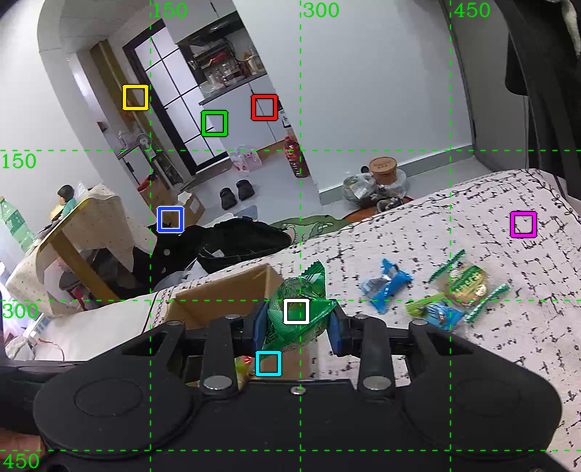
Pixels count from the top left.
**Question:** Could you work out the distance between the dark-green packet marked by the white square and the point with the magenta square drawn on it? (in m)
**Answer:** roughly 0.340 m

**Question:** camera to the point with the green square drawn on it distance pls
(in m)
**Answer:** roughly 2.296 m

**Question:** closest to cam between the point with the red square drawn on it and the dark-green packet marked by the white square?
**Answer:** the dark-green packet marked by the white square

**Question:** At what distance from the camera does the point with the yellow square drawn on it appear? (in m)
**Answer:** roughly 2.425 m

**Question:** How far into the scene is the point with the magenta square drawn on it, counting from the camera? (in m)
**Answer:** roughly 0.271 m

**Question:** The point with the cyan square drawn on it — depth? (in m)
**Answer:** roughly 0.204 m

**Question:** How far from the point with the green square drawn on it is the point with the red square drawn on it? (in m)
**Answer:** roughly 0.499 m

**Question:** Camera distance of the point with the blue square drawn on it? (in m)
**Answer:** roughly 1.831 m

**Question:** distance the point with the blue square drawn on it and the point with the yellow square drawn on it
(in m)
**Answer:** roughly 1.902 m

